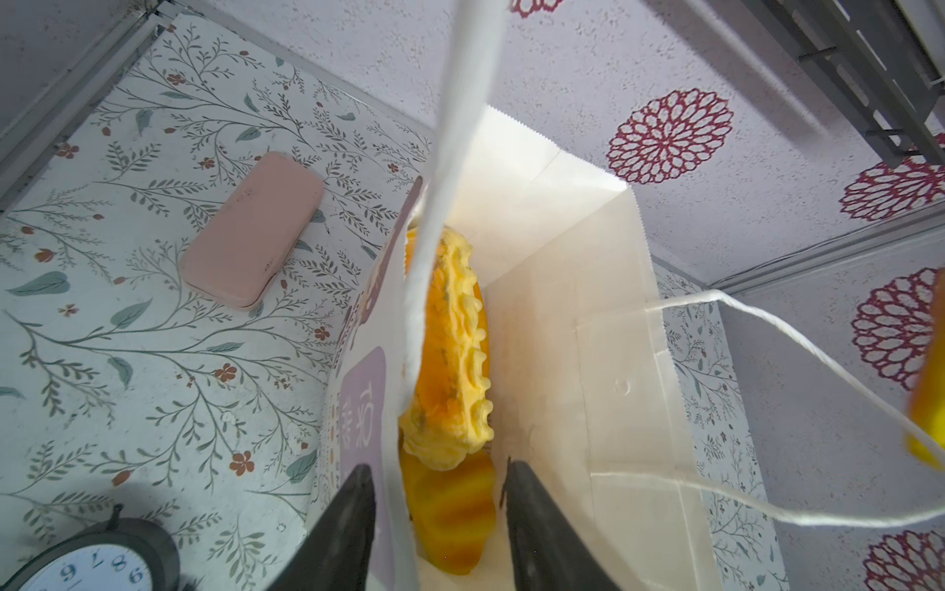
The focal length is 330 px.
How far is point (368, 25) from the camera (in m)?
0.450
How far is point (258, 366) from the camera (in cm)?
31.8
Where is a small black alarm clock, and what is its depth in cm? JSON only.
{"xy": [119, 555], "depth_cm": 21.7}
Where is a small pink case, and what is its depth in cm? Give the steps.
Position in the image: (234, 257)
Edges: (209, 297), (294, 161)
Apparent size = sqrt((294 - 209)^2 + (297 - 161)^2) = 160 px
Actual size ≈ 16.3 cm
Depth = focal length * actual size / apparent size = 330 * 16.3 / 160 = 33.6 cm
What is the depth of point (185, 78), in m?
0.382
